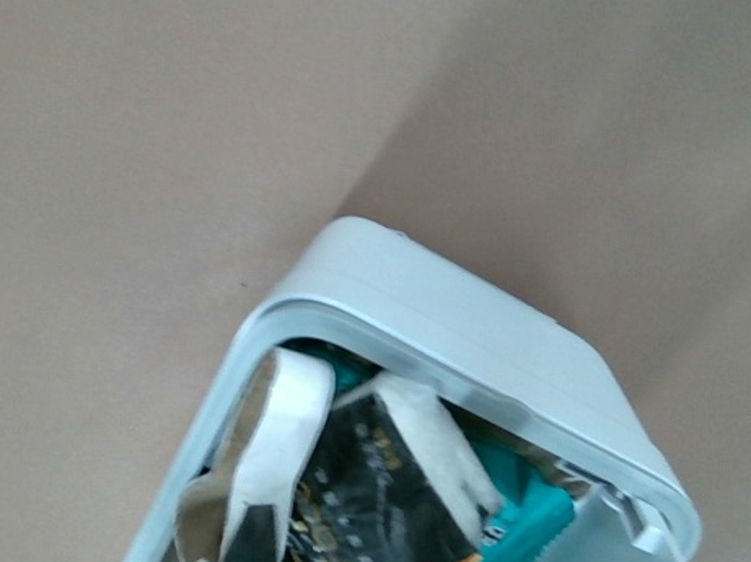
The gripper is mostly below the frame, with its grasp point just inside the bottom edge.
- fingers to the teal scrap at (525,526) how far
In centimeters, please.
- About 7.2 cm.
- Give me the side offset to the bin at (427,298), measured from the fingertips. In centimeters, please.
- I'd say 2.7 cm right.
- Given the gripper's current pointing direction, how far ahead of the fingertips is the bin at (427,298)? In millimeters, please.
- 59 mm in the pointing direction.
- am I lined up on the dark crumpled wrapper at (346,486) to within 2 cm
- yes
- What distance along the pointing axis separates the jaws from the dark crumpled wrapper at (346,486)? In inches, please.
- 0.7 in from the fingertips.
